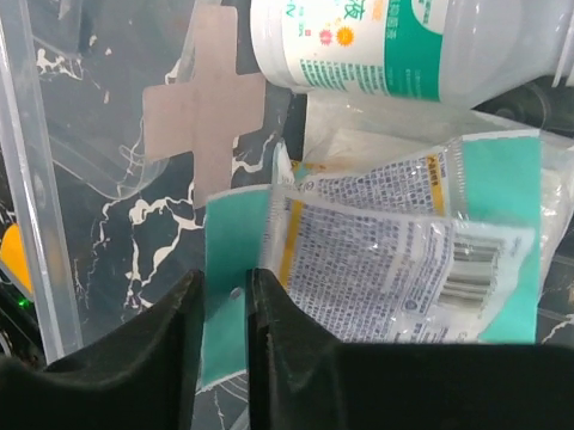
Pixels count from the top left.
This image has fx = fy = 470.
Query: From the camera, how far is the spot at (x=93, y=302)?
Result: 31.9 cm.
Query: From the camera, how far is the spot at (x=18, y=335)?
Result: 38.1 cm.
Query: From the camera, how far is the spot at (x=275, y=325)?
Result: 9.3 cm.
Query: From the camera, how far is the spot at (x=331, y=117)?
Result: 17.9 cm.
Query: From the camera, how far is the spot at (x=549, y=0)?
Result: 10.9 cm.
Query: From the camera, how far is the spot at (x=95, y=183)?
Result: 27.1 cm.
